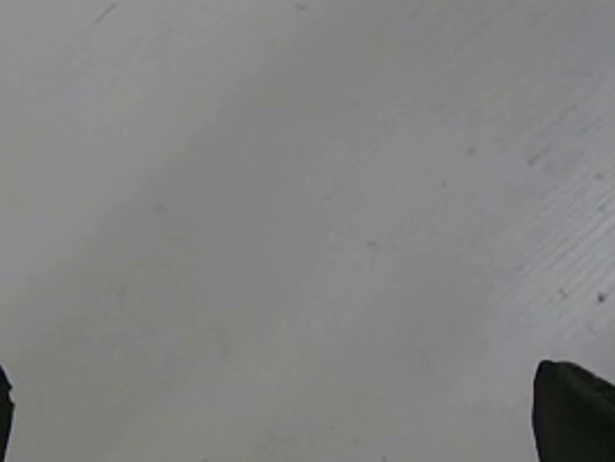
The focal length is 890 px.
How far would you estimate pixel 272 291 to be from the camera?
298 millimetres

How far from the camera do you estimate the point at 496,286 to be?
0.275m

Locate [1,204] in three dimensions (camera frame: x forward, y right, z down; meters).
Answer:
(0.344, -0.119, -0.010)

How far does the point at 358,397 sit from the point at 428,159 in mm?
81

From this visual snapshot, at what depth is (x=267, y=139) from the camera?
1.030 feet

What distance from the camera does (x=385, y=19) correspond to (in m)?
0.312

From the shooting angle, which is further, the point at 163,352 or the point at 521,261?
the point at 163,352

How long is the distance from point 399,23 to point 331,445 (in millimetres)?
145

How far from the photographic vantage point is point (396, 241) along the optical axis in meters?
0.289

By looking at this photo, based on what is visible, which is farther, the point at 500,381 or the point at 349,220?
the point at 349,220

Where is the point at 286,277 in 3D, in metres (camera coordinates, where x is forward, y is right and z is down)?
(0.298, -0.007, 0.016)

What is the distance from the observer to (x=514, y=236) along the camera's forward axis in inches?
10.91

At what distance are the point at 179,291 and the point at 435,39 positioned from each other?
123 mm

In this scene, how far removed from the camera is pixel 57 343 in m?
0.319

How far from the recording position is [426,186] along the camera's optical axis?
29.1cm

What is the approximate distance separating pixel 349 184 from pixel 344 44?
0.052 metres

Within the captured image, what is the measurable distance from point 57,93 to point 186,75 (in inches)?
2.20

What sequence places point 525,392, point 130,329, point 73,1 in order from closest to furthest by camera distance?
point 525,392, point 130,329, point 73,1

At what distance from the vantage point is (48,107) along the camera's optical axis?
1.145 feet

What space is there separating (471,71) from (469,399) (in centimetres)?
10.8

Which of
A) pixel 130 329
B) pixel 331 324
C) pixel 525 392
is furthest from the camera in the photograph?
pixel 130 329

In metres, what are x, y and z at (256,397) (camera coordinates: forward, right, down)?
(0.289, -0.017, 0.055)

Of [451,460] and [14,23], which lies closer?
[451,460]
